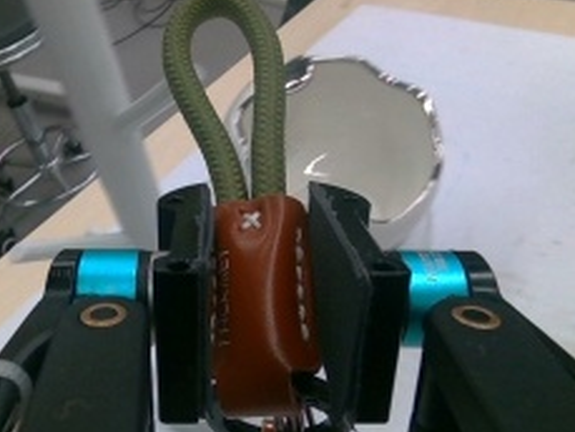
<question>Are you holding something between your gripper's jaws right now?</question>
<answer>Yes, I'm holding something between them.</answer>
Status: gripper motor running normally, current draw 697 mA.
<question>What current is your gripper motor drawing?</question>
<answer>My gripper motor is drawing 697 mA.</answer>
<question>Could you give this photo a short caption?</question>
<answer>Leather keychain held near a silver-rimmed bowl</answer>
<question>Tell which is farther away: the spot at pixel column 546, row 212 or the keychain at pixel column 257, row 302.</question>
<answer>The spot at pixel column 546, row 212.</answer>
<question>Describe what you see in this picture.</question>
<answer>My gripper is holding a brown leather keychain with a green cord loop, with a pale bowl with a wavy silver rim behind it on a table.</answer>
<question>Calculate the distance from the keychain at pixel column 257, row 302 to the spot at pixel column 362, row 28.</question>
<answer>57.0 cm.</answer>
